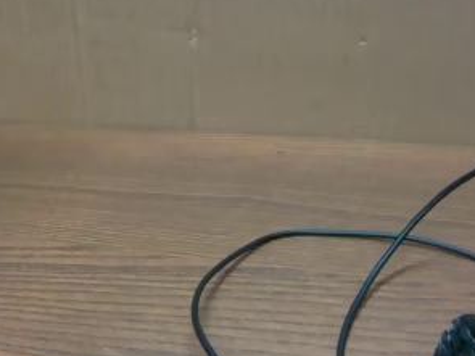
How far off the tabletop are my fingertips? 18.6 centimetres.
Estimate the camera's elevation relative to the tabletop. 25.8 centimetres.
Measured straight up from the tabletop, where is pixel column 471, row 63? 9.2 centimetres.
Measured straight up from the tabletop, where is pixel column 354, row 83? 6.6 centimetres.
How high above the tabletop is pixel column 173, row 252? 0.0 centimetres.
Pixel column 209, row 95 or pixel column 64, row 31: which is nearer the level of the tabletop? Pixel column 209, row 95.
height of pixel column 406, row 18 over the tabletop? 13.7 centimetres.
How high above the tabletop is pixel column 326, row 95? 5.0 centimetres.
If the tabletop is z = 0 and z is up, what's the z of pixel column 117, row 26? 12.8 centimetres.
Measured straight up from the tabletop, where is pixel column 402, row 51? 10.3 centimetres.
